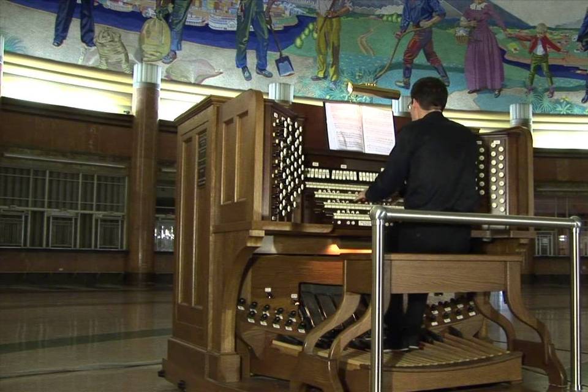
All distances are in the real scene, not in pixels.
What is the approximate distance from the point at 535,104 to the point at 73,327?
17984 millimetres

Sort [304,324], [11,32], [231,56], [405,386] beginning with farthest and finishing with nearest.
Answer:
[231,56] > [11,32] > [304,324] > [405,386]

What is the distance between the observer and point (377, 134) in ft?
13.5

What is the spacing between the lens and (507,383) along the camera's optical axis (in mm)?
3277

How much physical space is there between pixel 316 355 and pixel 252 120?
119 centimetres

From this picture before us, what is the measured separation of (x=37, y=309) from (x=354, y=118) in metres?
5.98

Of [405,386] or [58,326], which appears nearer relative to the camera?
[405,386]

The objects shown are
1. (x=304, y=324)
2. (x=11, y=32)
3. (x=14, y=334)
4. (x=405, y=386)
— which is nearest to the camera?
(x=405, y=386)

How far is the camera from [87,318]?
288 inches

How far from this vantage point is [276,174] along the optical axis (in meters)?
3.31

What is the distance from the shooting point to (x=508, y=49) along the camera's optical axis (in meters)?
20.8

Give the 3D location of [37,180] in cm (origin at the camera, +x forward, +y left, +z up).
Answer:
(1485, 584, 34)

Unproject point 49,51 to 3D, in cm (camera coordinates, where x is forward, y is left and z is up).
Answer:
(1564, 585, 347)

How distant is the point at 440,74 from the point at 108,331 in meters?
16.4

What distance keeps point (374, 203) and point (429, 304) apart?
1007 mm

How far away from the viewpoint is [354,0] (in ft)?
64.0

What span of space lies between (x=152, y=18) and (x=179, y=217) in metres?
13.8

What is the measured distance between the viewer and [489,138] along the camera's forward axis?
415 cm

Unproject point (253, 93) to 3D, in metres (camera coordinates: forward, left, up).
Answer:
(3.25, 0.20, 0.51)

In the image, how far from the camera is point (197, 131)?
3.94 m

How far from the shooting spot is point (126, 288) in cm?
1403

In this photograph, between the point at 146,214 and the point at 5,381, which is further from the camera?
the point at 146,214
